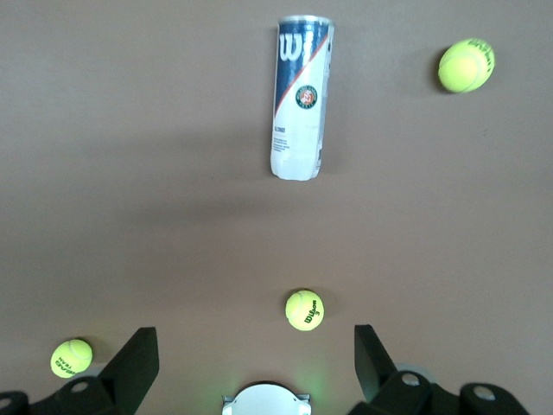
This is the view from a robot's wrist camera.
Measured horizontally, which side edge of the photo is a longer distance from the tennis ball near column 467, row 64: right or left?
Left.
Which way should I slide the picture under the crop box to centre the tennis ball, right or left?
Left.
